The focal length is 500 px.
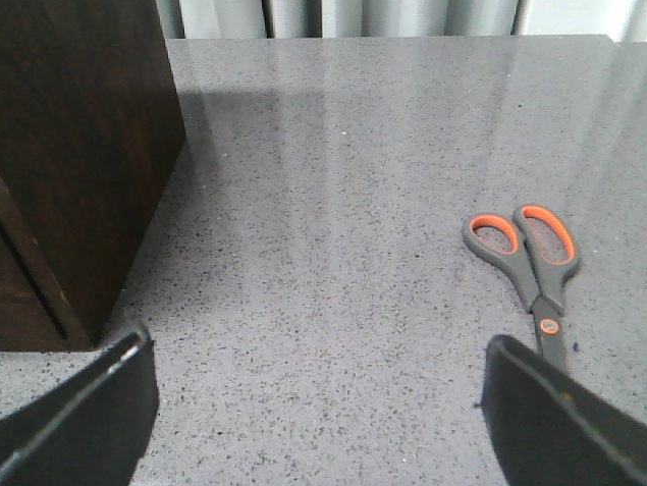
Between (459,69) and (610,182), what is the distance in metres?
0.242

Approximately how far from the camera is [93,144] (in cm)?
29.7

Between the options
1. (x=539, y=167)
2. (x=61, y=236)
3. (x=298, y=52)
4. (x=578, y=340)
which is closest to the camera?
(x=61, y=236)

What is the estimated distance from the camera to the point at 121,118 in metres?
0.335

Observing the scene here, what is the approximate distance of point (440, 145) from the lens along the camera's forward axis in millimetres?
474

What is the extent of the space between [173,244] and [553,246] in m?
0.284

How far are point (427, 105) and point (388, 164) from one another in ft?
0.396

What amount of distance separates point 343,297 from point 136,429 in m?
0.243

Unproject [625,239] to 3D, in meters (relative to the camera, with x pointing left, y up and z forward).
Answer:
(-0.225, 0.002, 0.374)

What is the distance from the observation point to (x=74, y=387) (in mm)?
88

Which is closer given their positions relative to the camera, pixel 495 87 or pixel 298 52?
pixel 495 87

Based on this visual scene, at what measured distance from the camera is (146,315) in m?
0.331

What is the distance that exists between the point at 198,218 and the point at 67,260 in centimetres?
13.7

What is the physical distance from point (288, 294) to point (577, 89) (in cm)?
41.9

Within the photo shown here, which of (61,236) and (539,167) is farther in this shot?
(539,167)

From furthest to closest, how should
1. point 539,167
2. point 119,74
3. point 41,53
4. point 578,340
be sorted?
point 539,167 > point 119,74 > point 578,340 > point 41,53

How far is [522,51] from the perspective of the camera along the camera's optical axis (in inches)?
24.45

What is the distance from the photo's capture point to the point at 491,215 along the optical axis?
0.383 metres

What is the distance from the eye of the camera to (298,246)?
1.238 ft

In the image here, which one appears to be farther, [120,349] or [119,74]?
[119,74]

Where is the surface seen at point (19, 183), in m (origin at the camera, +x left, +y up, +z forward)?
(0.139, 0.027, 0.231)

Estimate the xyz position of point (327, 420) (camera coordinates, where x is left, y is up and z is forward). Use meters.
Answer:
(-0.002, -0.097, 0.277)

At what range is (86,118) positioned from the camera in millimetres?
288
